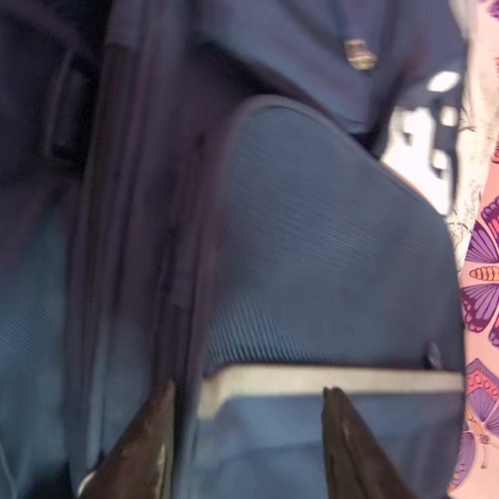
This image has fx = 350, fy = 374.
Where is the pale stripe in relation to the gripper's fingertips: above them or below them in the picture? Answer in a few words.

Mostly above the fingertips

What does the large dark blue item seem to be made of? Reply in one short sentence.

It seems to be made of woven fabric.

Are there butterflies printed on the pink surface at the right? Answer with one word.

Yes

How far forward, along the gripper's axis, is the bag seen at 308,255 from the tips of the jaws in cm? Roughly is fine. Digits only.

6

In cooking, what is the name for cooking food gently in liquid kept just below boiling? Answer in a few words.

Simmering

